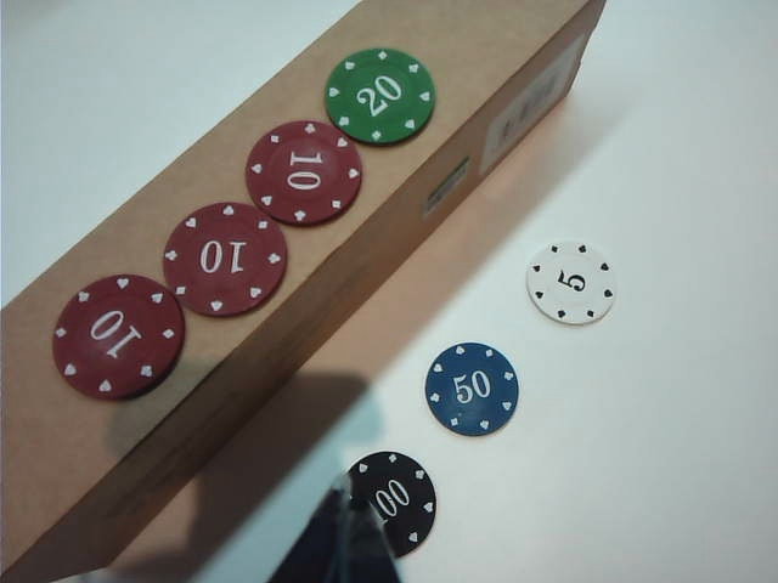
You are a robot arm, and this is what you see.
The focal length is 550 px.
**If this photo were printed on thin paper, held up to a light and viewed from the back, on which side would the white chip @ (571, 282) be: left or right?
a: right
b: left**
b

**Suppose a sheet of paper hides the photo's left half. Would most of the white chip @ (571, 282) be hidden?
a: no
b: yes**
a

